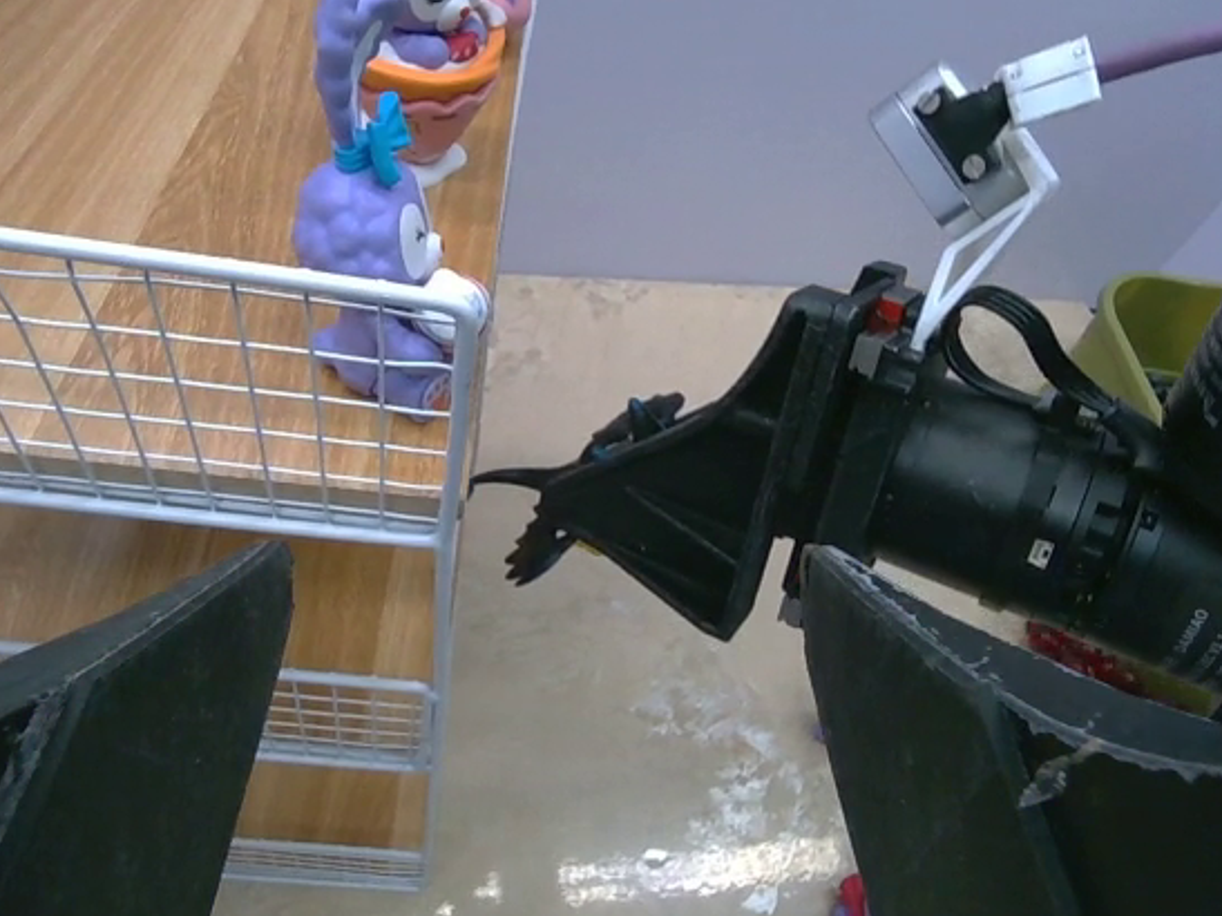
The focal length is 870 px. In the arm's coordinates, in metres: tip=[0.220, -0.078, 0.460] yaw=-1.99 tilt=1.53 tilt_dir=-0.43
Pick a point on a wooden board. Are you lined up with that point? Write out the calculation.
Wooden board: at (112, 88)
Going straight down, the gripper lands at: (518, 650)
Gap right in the image ≈ -0.134 m
Gap up in the image ≈ 0.175 m
Image right, in the arm's axes = (cos(yaw), sin(yaw)) = (cos(-1.99), sin(-1.99)) = (-0.407, -0.913)
Image up, in the arm's axes = (-sin(yaw), cos(yaw)) = (0.913, -0.407)
Move = gap right × image right + gap up × image up = -0.134 × (-0.407, -0.913) + 0.175 × (0.913, -0.407) = (0.214, 0.051) m
Goal = tip + move = (0.220, -0.078) + (0.214, 0.051) = (0.434, -0.027) m
Length of the move = √(0.214² + 0.051²) = 0.220 m
Lined up (within 0.02 m)? 0.220 ≥ 0.02, so no
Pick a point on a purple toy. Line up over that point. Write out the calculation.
Purple toy: at (360, 224)
Going straight down, the gripper lands at: (518, 650)
Gap right in the image ≈ -0.040 m
Gap up in the image ≈ 0.065 m
Image right, in the arm's axes = (cos(yaw), sin(yaw)) = (cos(-1.99), sin(-1.99)) = (-0.407, -0.913)
Image up, in the arm's axes = (-sin(yaw), cos(yaw)) = (0.913, -0.407)
Move = gap right × image right + gap up × image up = -0.040 × (-0.407, -0.913) + 0.065 × (0.913, -0.407) = (0.076, 0.010) m
Goal = tip + move = (0.220, -0.078) + (0.076, 0.010) = (0.296, -0.068) m
Length of the move = √(0.076² + 0.010²) = 0.077 m
Lined up before the move (within 0.02 m)? 0.077 ≥ 0.02, so no
